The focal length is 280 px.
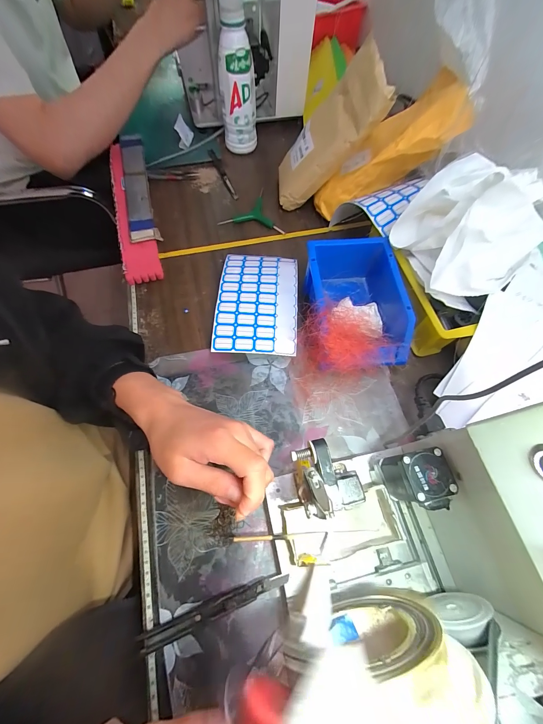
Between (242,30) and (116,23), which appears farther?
(116,23)

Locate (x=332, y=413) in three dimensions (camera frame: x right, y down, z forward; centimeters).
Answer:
(8.3, 7.0, 38.8)

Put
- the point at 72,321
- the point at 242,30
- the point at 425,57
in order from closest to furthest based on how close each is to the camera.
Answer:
1. the point at 72,321
2. the point at 242,30
3. the point at 425,57

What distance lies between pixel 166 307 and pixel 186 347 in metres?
0.080

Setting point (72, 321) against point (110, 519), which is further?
point (110, 519)

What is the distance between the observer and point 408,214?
376 mm

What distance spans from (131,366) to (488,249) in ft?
1.456

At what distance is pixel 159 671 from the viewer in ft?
0.918

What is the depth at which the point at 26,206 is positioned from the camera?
0.649 m

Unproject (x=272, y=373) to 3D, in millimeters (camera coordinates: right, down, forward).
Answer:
(2, 17, 407)

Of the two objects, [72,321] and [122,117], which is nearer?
[72,321]

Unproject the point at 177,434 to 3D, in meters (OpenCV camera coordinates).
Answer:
(-0.079, 0.060, 0.237)

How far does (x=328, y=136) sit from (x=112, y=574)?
703mm

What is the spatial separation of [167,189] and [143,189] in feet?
0.191

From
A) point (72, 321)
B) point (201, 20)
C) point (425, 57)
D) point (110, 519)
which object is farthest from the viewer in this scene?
point (425, 57)

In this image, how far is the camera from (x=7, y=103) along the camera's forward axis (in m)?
0.440

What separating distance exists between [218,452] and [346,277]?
0.372 meters

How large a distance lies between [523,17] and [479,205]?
28.1cm

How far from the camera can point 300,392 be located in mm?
396

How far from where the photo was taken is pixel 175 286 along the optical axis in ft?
1.511

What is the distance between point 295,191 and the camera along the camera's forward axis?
50.7 cm

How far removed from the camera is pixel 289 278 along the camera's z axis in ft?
1.478

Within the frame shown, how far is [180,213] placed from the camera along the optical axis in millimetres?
535
